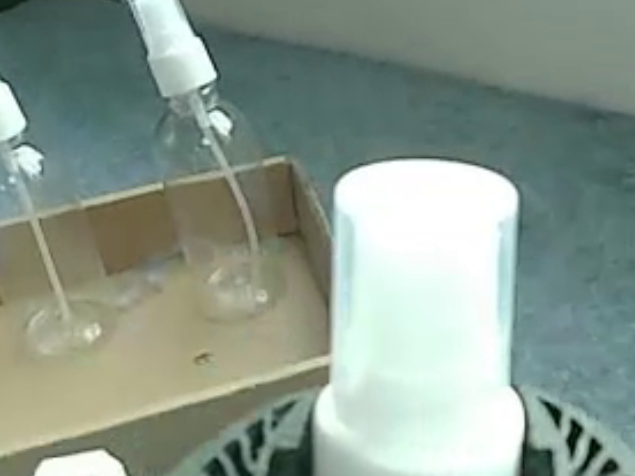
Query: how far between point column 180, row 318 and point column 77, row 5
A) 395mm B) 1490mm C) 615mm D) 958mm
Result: A
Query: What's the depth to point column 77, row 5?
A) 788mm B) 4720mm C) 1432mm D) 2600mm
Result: A
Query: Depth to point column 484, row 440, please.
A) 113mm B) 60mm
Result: A
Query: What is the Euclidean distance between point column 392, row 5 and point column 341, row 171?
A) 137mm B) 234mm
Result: A
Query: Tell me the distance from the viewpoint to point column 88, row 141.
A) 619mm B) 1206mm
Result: A
